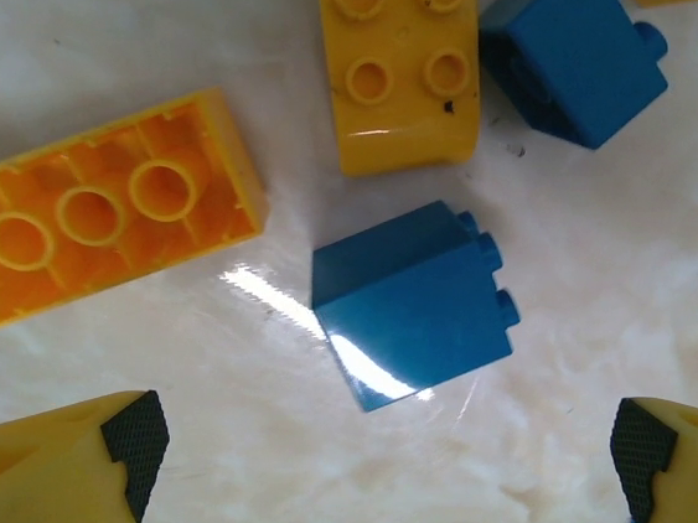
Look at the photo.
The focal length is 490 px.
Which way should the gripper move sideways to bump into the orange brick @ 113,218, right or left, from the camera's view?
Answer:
Left.
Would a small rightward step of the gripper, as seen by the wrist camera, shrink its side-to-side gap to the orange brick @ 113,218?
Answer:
No.
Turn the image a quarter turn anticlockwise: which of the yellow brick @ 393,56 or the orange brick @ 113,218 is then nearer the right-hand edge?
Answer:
The orange brick.
